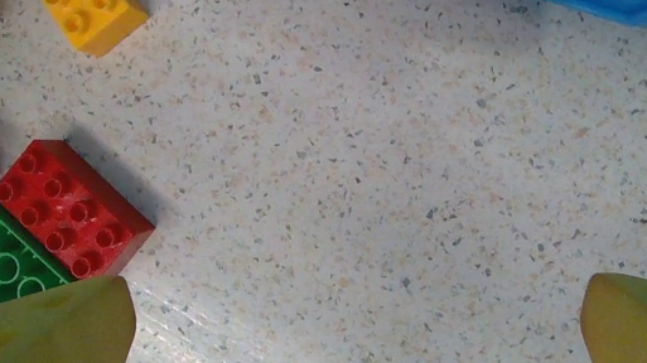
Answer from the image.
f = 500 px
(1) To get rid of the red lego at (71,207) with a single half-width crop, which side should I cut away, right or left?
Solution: left
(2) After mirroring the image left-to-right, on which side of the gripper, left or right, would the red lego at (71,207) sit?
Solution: right
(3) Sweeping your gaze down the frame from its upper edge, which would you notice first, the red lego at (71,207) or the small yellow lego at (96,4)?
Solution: the small yellow lego
